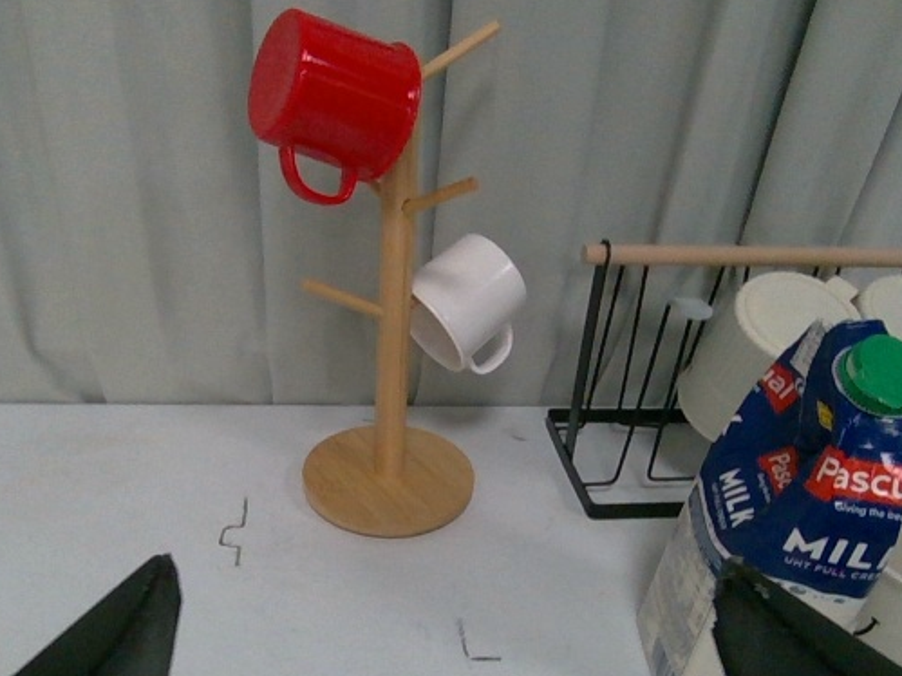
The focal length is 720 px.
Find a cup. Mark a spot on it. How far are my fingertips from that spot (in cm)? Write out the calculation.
Where the fingertips would meet: at (429, 562), depth ≈ 10.2 cm
Cup: at (333, 96), depth ≈ 35.7 cm
Forward = object depth − fingertip depth = 35.7 − 10.2 = 25.5 cm
Right of the fingertips ≈ -2.5 cm
Down from the fingertips ≈ -17.7 cm
Straight-line distance = √(forward² + right² + down²) = √(25.5² + (-2.5)² + (-17.7)²) = 31.1 cm
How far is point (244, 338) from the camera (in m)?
0.584
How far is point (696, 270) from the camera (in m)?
0.522
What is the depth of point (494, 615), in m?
0.432
